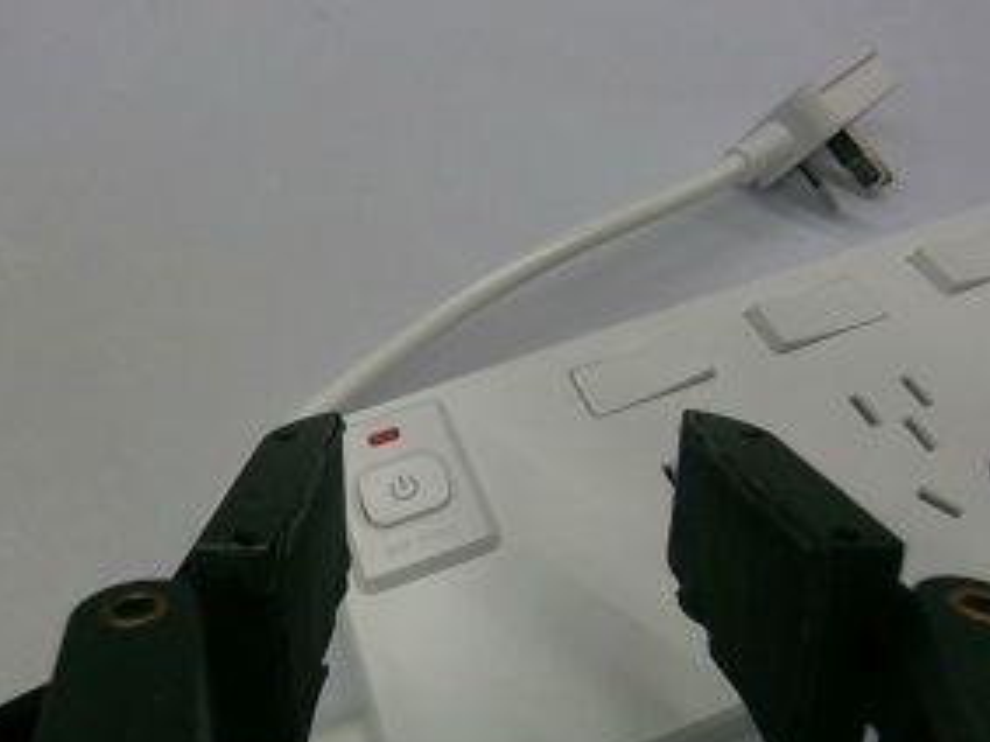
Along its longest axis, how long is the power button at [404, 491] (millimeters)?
about 18 mm
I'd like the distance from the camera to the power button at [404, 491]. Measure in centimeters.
about 15.3 cm
